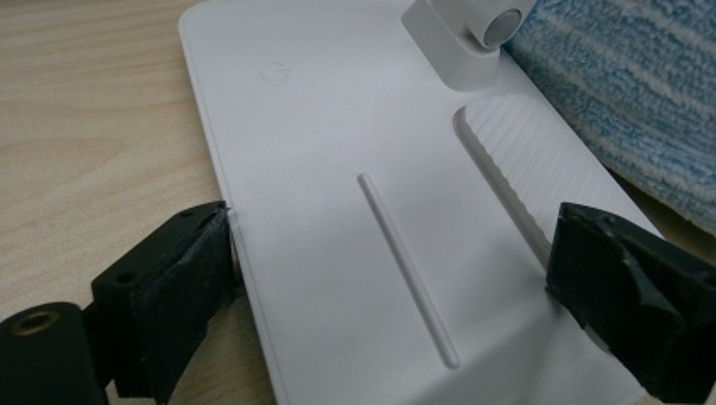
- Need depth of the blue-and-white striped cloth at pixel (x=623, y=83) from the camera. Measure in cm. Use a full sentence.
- The depth of the blue-and-white striped cloth at pixel (x=623, y=83) is 11.8cm.
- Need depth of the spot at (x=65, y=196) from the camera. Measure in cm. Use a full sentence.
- The depth of the spot at (x=65, y=196) is 10.3cm.
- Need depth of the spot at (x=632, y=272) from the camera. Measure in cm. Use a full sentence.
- The depth of the spot at (x=632, y=272) is 6.7cm.
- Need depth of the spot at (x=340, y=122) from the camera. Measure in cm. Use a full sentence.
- The depth of the spot at (x=340, y=122) is 10.8cm.
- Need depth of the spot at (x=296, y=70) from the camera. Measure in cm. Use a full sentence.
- The depth of the spot at (x=296, y=70) is 11.7cm.
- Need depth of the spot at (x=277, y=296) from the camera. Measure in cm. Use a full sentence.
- The depth of the spot at (x=277, y=296) is 8.1cm.
